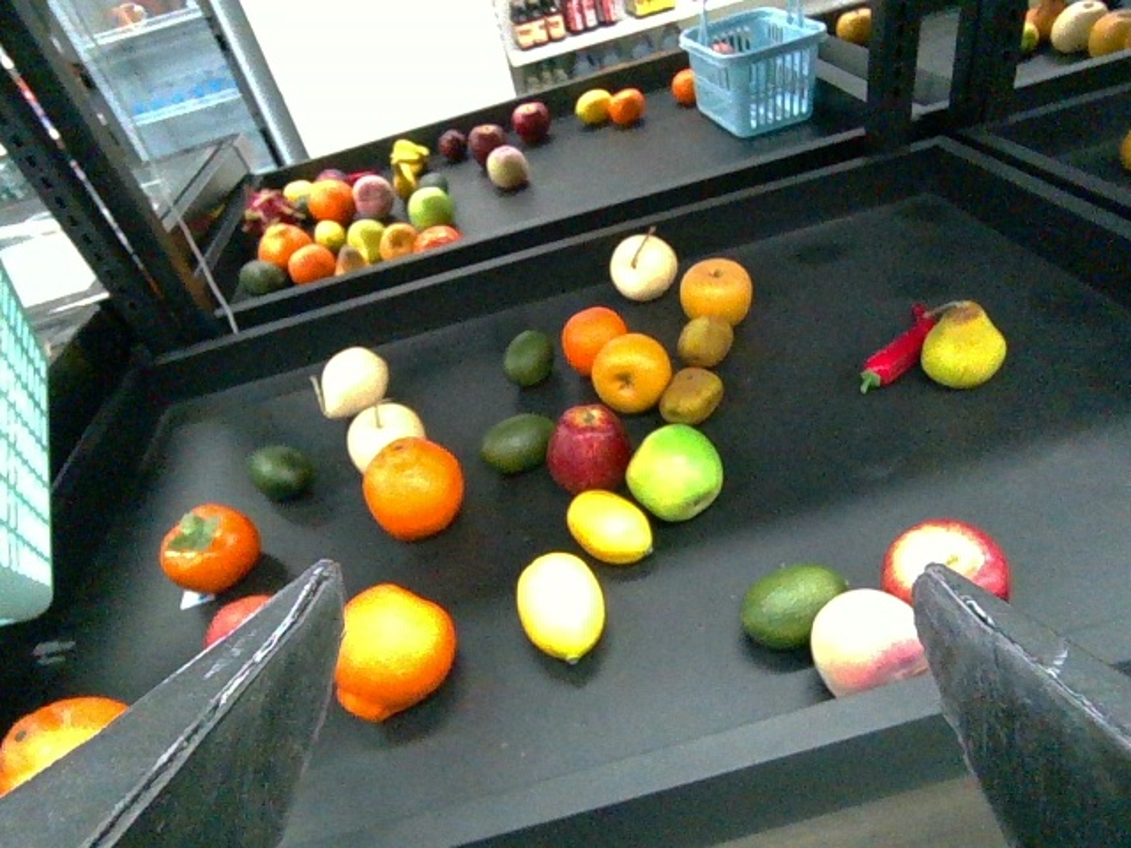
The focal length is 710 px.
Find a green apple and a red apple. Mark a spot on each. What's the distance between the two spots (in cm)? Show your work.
Green apple: pixel (674, 470), depth ≈ 60.7 cm
Red apple: pixel (589, 446), depth ≈ 65.2 cm
Offset in the image plane ≈ 7.4 cm
Depth offset = 65.2 − 60.7 = 4.5 cm
Distance = √(offset in the image plane² + depth offset²) = √(7.4² + 4.5²) = 8.7 cm
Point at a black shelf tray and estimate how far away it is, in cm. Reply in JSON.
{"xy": [813, 477], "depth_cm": 64.8}
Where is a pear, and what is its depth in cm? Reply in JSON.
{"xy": [962, 345], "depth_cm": 66.2}
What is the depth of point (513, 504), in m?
0.707
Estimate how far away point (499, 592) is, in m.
0.629
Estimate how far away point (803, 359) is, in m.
0.781
